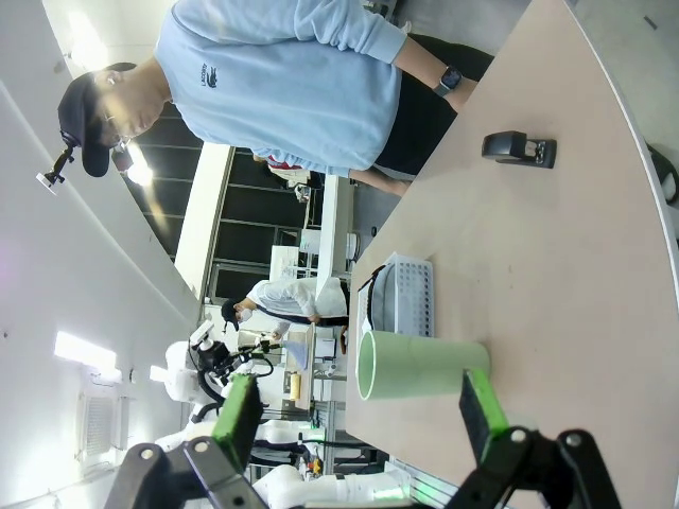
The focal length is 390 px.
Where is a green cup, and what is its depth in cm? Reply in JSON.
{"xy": [397, 366], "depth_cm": 42.4}
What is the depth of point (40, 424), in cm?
170.8
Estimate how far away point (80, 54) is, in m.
2.538
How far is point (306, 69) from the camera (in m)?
0.680
